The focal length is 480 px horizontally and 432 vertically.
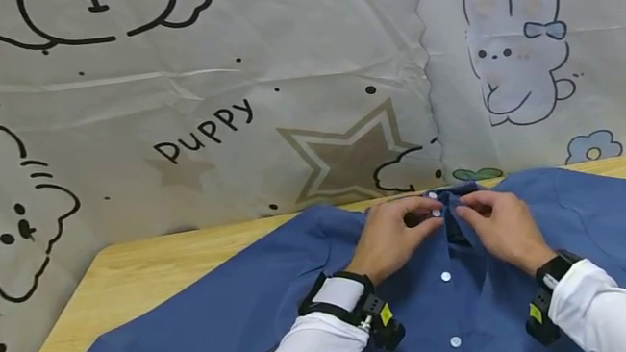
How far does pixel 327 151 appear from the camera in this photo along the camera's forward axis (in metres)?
0.688

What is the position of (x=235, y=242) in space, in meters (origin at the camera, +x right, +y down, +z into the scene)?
(-0.109, 0.107, 0.762)

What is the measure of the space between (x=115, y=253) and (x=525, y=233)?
0.618 m

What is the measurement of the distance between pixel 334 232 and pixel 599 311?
1.245 ft

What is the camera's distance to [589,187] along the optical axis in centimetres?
62.1

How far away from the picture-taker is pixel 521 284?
54.0cm

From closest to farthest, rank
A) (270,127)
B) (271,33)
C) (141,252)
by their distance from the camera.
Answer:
(271,33) → (270,127) → (141,252)

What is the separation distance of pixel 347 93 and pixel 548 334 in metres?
0.382

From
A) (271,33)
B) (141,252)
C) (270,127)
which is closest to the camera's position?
(271,33)

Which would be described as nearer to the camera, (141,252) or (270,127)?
(270,127)

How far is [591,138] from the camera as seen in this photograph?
66.5 cm

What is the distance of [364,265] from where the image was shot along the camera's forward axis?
50.6 centimetres

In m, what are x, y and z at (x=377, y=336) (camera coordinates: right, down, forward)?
(0.066, 0.178, 0.493)

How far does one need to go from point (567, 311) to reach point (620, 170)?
36.9cm

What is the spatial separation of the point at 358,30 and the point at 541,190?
354mm

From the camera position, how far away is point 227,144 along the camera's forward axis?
2.292ft

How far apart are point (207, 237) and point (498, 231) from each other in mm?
464

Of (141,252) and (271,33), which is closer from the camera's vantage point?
(271,33)

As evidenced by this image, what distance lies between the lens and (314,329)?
440mm

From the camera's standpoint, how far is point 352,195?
2.478 ft

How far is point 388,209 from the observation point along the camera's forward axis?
533mm

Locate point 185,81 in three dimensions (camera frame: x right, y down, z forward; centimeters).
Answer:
(-14.9, -12.7, 61.8)
